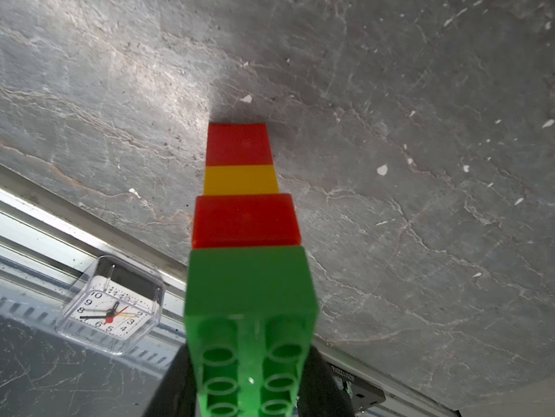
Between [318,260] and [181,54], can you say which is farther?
[318,260]

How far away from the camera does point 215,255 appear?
0.082 meters

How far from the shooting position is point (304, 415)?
74 millimetres

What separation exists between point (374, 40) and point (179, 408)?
0.157m

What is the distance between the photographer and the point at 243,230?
0.299ft

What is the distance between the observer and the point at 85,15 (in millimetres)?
123

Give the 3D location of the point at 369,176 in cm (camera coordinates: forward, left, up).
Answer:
(20.2, -5.8, 2.0)

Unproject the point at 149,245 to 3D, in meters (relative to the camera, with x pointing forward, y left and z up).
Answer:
(0.219, 0.094, -0.025)

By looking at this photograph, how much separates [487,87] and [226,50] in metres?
0.142

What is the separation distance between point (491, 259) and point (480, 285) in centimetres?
3.4

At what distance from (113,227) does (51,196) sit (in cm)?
4.1

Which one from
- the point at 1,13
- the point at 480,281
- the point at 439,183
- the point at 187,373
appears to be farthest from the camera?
the point at 480,281

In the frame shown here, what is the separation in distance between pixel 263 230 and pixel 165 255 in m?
0.160

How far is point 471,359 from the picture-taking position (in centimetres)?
40.2

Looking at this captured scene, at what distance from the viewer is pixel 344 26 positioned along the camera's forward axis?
0.143m

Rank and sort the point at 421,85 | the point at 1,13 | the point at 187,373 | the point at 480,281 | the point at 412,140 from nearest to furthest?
1. the point at 187,373
2. the point at 1,13
3. the point at 421,85
4. the point at 412,140
5. the point at 480,281

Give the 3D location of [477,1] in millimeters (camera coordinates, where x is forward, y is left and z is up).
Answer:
(145, -92, 90)

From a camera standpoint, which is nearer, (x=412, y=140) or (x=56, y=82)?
(x=56, y=82)

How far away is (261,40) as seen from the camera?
141 mm

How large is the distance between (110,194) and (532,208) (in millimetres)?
294

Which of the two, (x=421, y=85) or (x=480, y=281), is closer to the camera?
(x=421, y=85)

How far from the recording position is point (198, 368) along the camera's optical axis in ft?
0.257

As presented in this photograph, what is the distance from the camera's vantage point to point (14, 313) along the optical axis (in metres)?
0.243
